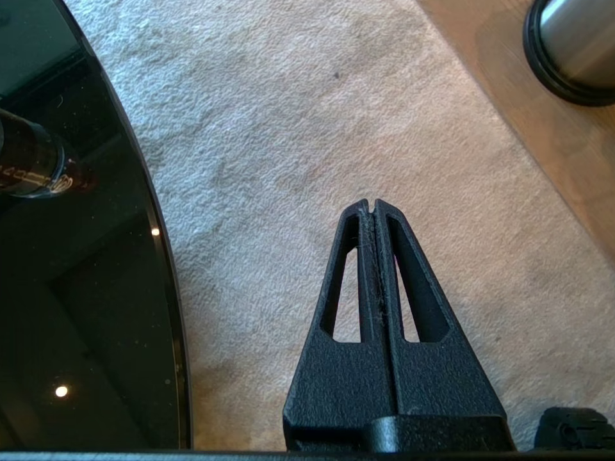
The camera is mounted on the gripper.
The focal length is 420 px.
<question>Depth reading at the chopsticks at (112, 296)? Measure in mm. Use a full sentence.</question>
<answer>The camera can't see the chopsticks from here.</answer>
<question>dist pixel (375, 107) to pixel (398, 47)? Measure in mm. Use a full sentence.</question>
<answer>In the real scene, pixel (375, 107) and pixel (398, 47) are separated by 112 millimeters, point to point.</answer>
